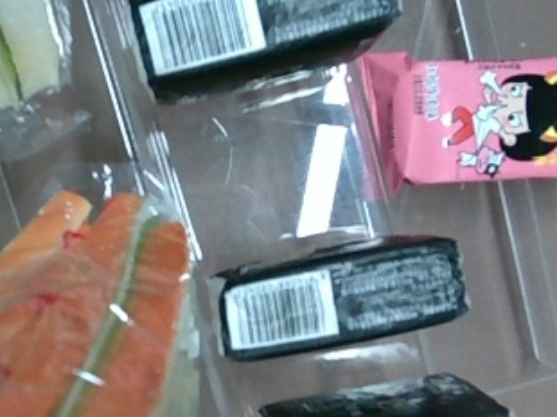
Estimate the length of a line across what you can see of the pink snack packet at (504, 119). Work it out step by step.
Real size ≈ 4.6 cm
Endpoints: (503, 60), (506, 178)
Size in the image = sqrt((506 - 503)^2 + (178 - 60)^2) = 118 px
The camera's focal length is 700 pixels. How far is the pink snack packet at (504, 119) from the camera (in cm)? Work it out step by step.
Distance = focal length * real size / size in the image = 700 * 4.6 / 118 = 27.3 cm
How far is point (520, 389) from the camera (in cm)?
35.9
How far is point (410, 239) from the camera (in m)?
0.209
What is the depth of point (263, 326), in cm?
20.2
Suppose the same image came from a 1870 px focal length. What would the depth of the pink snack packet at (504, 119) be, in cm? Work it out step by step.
Distance = focal length * real size / size in the image = 1870 * 4.6 / 118 = 72.9 cm
